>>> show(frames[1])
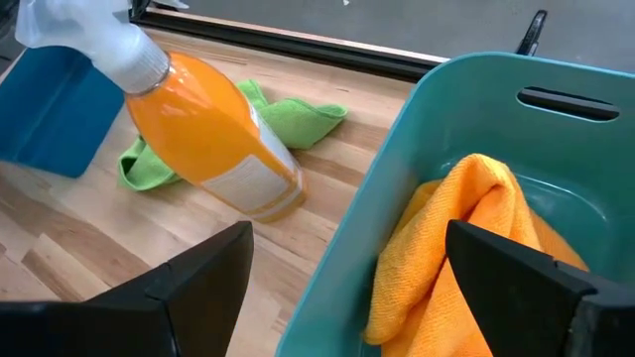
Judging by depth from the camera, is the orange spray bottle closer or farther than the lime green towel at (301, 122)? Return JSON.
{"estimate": "closer"}
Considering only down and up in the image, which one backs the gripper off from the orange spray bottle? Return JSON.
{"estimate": "down"}
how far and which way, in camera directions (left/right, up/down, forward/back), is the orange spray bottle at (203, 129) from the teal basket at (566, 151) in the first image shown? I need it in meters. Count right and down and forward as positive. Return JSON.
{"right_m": -0.272, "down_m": -0.012, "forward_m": -0.040}
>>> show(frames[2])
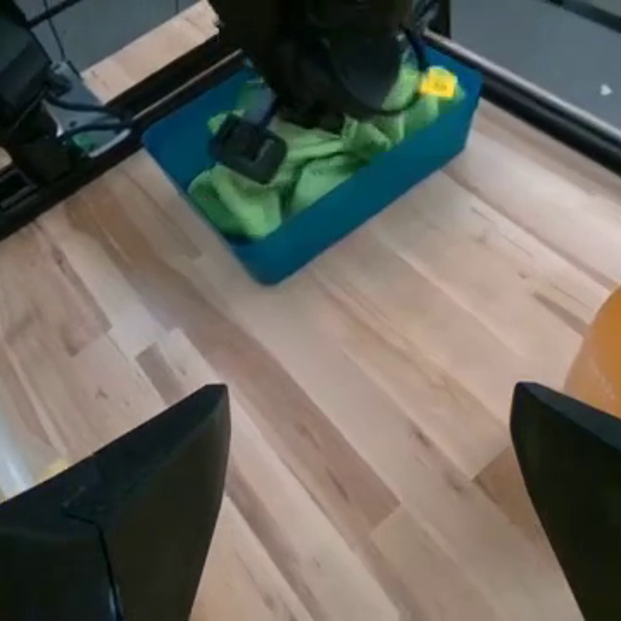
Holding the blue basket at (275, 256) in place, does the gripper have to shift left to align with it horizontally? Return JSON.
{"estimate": true}
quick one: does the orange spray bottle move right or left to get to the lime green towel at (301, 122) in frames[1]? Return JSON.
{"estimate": "right"}
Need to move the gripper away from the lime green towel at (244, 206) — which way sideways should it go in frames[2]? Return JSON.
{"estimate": "right"}
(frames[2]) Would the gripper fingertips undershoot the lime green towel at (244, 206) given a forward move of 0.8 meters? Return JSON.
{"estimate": false}
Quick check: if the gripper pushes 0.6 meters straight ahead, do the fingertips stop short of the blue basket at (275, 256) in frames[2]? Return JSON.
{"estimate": false}
